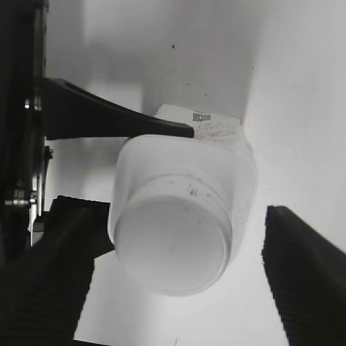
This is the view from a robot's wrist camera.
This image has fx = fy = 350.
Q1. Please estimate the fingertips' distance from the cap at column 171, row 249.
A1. approx. 0.4 inches

